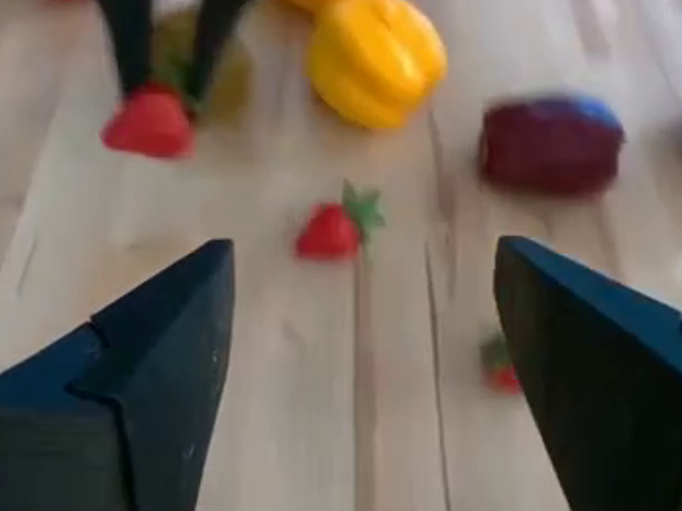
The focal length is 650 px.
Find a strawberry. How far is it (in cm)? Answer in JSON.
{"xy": [342, 225], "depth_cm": 33.8}
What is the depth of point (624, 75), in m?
0.508
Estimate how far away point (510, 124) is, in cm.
38.2
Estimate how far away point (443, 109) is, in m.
0.440
